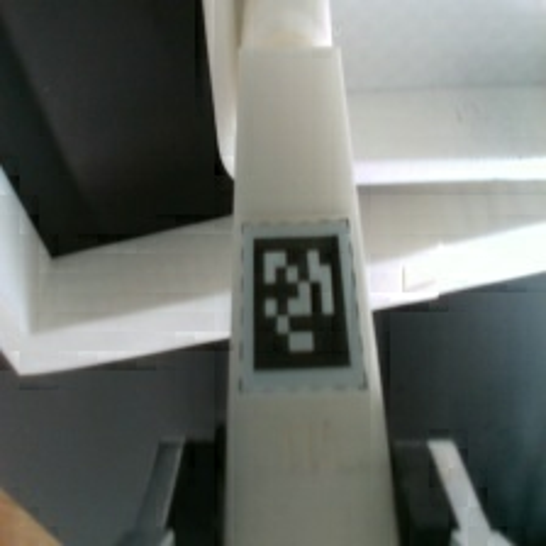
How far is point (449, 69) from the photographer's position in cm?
16.1

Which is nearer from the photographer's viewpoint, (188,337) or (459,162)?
(459,162)

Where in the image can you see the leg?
(298, 269)

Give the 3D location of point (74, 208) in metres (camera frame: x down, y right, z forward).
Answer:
(-0.018, -0.105, 0.201)

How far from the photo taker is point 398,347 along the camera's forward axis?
25.3 centimetres

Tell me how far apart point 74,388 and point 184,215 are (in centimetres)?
14.3

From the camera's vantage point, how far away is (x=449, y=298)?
23.1 centimetres

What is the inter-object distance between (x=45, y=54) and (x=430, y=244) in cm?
17.0

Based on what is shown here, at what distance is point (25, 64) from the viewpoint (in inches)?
6.49

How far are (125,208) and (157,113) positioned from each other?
42mm

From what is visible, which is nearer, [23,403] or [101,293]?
[101,293]

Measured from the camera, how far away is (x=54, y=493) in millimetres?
368

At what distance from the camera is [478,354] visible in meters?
0.256

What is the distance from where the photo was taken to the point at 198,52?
16.1 cm

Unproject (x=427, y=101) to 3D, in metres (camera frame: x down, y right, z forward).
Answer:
(-0.040, 0.063, 0.162)

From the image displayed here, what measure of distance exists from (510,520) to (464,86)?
32.1cm

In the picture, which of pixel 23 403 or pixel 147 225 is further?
pixel 23 403

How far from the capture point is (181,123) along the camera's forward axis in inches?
6.95
